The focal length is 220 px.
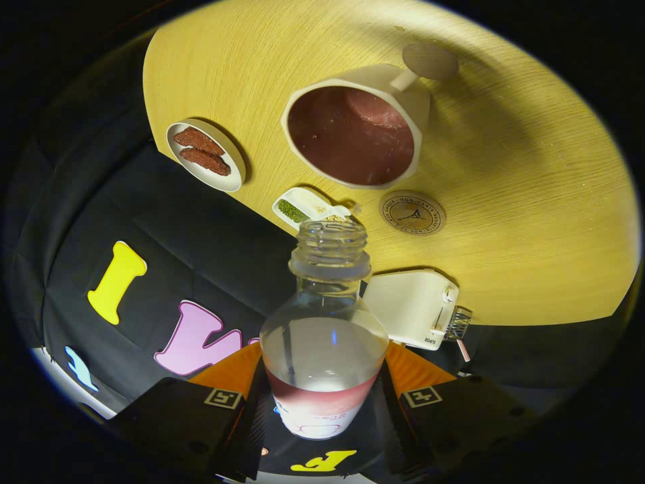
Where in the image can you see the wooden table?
[527, 202]

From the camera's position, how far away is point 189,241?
576 millimetres

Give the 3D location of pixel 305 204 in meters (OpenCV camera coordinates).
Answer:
(-0.030, -0.075, 0.379)

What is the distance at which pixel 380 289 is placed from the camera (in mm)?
434

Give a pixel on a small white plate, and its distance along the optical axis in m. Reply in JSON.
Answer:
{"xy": [206, 156], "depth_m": 0.342}

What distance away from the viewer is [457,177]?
0.638 feet

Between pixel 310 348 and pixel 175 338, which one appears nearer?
pixel 310 348

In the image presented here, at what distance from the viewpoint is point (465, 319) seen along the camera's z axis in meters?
0.450

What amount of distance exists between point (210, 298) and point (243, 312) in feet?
0.349

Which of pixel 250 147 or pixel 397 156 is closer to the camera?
pixel 397 156

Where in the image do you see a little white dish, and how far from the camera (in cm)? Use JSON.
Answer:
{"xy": [301, 203], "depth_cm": 38.0}

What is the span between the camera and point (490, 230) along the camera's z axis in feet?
0.766

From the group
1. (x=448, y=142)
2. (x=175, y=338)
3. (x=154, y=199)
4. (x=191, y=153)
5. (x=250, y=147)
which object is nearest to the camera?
(x=448, y=142)

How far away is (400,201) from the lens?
10.73 inches

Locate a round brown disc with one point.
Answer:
[430, 62]

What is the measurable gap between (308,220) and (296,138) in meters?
0.295

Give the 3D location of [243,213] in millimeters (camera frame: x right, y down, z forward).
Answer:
(-242, -102, 641)

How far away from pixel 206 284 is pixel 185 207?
0.939ft

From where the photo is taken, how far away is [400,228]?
0.333 metres

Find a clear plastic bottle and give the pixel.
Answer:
(324,336)

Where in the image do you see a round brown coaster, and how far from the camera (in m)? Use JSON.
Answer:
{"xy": [412, 212], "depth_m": 0.280}

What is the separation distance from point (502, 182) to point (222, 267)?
65.5 cm

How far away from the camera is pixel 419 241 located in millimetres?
342
